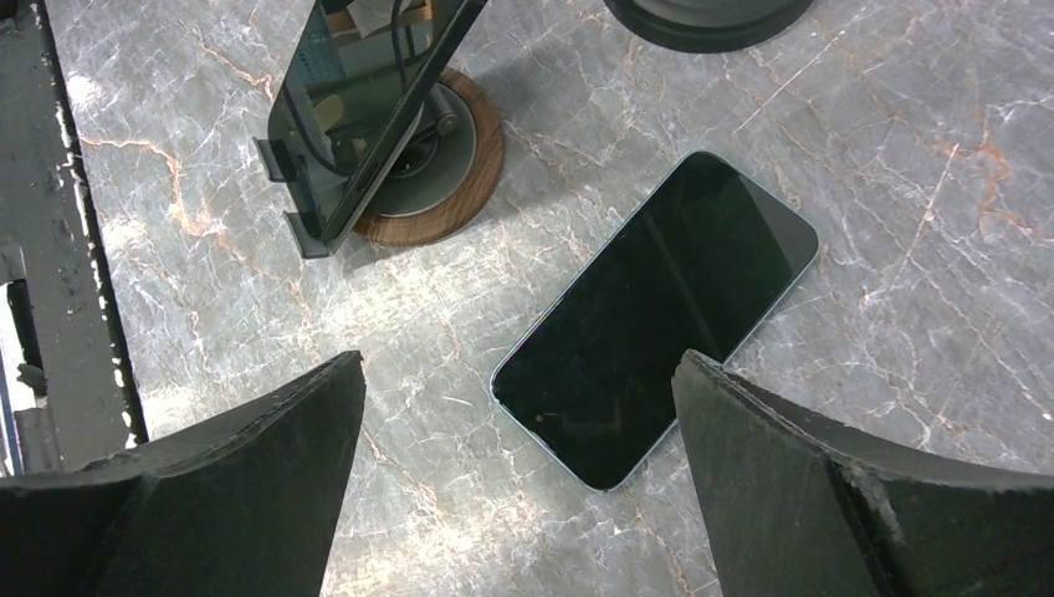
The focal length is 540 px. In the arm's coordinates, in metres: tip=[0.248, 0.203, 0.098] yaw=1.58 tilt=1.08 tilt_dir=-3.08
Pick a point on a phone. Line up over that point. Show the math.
Phone: pixel (690, 274)
Spot straight below the gripper: (541, 376)
Offset right in the picture ≈ 0.064 m
Offset up in the picture ≈ 0.042 m
Picture right, in the arm's axes = (cos(yaw), sin(yaw)) = (cos(1.58), sin(1.58)) = (-0.009, 1.000)
Picture up, in the arm's axes = (-sin(yaw), cos(yaw)) = (-1.000, -0.009)
Move = offset right × picture right + offset up × picture up = 0.064 × (-0.009, 1.000) + 0.042 × (-1.000, -0.009) = (-0.043, 0.064) m
Target = tip + move = (0.248, 0.203) + (-0.043, 0.064) = (0.205, 0.267) m
Length of the move = √((-0.043)² + 0.064²) = 0.077 m
Lined up to begin with (within 0.02 m)? 0.077 ≥ 0.02, so no
